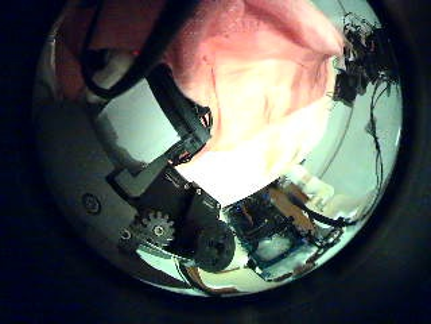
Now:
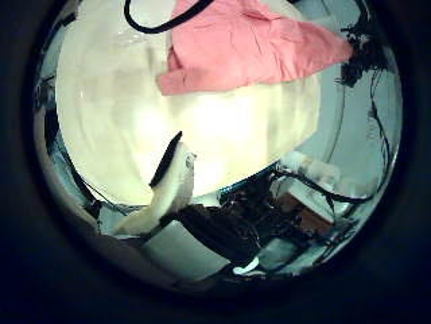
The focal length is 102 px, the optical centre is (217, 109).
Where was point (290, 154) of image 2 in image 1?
[291, 170]
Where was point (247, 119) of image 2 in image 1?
[247, 164]
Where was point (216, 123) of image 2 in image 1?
[215, 175]
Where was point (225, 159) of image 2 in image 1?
[227, 191]
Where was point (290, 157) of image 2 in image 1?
[292, 171]
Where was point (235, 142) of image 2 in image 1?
[235, 181]
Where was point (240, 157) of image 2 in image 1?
[240, 187]
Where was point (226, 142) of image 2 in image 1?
[227, 183]
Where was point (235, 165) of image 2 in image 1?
[236, 192]
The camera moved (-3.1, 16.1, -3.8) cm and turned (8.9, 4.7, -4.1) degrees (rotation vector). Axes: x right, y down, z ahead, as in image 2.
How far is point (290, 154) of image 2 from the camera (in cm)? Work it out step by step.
Same point in image 1: (291, 170)
Lens distortion: too large to triangulate
Depth by eye: about 40.0 cm
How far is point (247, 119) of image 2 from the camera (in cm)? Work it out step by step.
Same point in image 1: (247, 164)
Lens distortion: too large to triangulate
Depth by eye: about 26.2 cm
